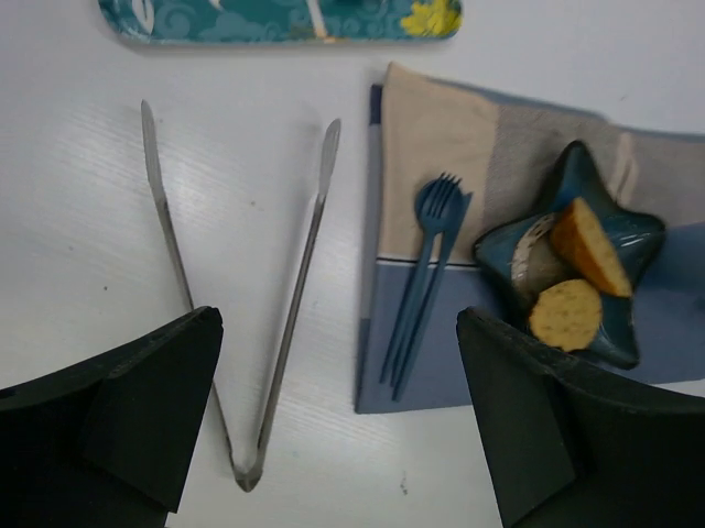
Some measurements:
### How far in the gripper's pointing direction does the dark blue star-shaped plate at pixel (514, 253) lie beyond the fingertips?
around 17.1 cm

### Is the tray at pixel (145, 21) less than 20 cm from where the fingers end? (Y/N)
N

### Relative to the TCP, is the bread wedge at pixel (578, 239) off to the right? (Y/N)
Y

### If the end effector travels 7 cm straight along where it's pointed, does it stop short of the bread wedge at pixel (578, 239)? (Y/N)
Y

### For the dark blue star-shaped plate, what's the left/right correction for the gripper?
right: 14.9 cm

